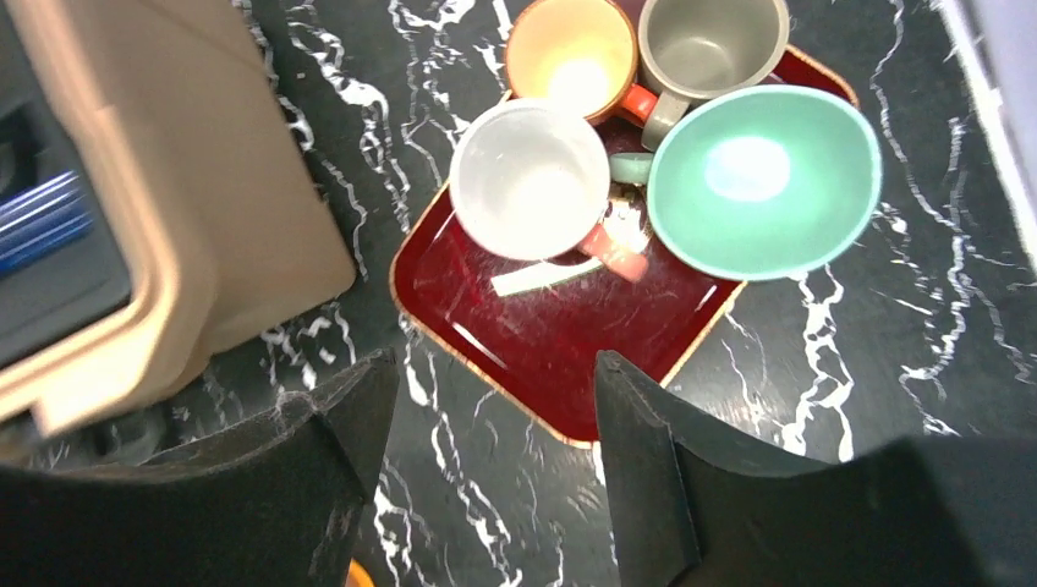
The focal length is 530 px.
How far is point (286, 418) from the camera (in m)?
0.093
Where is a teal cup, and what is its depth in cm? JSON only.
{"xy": [764, 177], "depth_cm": 28.1}
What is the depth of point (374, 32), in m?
0.330
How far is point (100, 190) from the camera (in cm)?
16.7
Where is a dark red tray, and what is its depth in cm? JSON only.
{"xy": [527, 336], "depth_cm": 32.0}
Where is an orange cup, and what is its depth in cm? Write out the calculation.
Location: (570, 54)
Edges: (505, 62), (637, 62)
Size in pixels = 637 - 505 = 132 px
Actual size ≈ 6.3 cm
Depth = focal length · actual size / size in pixels = 530 · 6.3 / 132 = 25.3 cm
